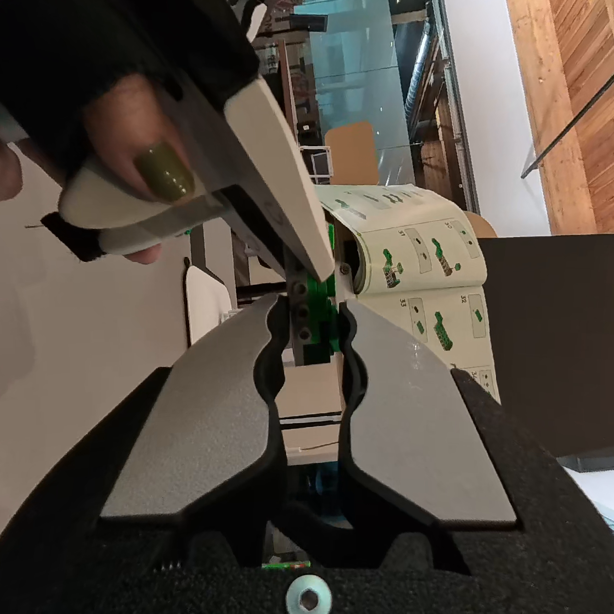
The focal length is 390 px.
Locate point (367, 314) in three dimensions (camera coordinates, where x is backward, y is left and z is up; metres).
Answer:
(-0.116, -0.018, -0.003)

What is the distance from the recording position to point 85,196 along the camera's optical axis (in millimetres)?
100

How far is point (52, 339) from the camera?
206mm

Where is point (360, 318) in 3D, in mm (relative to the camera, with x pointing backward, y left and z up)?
(-112, -15, -4)

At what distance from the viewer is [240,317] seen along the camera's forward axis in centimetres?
11.3

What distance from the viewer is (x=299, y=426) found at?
1.556 metres

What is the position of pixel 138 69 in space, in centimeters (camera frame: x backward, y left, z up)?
(-8.8, 3.6, 5.0)

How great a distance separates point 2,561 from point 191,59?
0.337ft

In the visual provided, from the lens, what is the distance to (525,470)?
0.223ft

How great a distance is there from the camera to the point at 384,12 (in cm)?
458.7

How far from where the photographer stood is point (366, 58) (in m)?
4.514

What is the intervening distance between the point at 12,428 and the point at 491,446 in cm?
19.5

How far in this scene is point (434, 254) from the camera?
0.444 meters

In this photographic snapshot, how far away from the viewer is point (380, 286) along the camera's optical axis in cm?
42.3
